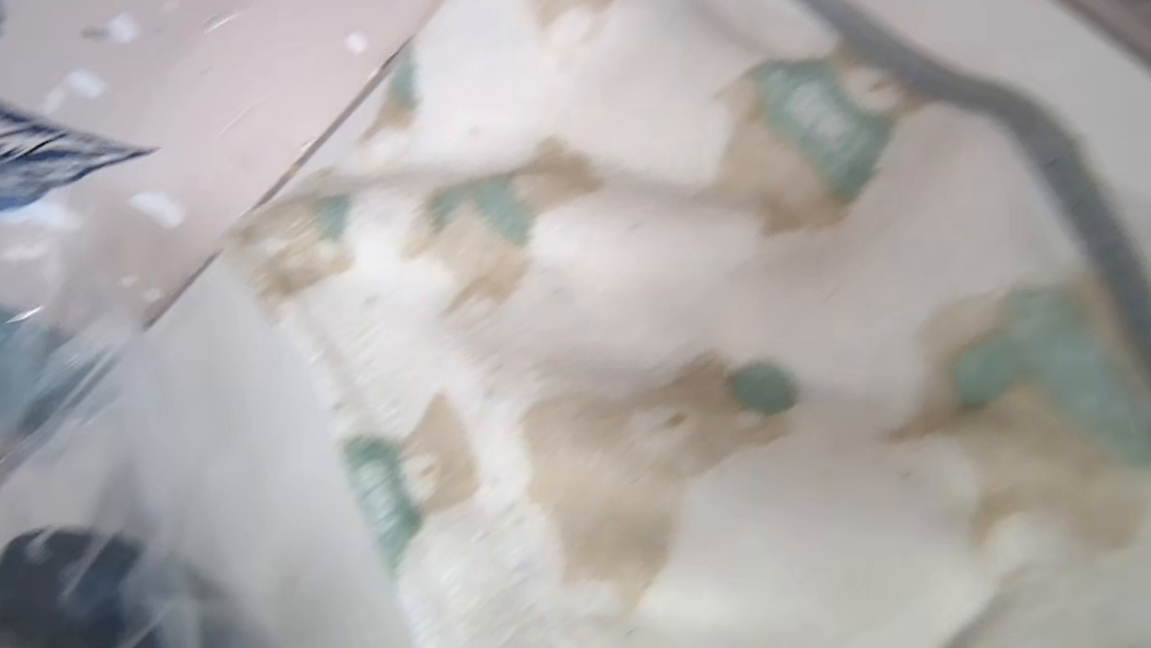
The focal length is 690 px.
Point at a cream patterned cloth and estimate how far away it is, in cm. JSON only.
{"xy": [782, 484], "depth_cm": 17.8}
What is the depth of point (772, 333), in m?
0.19
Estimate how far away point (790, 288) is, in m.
0.19
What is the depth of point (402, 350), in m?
0.27
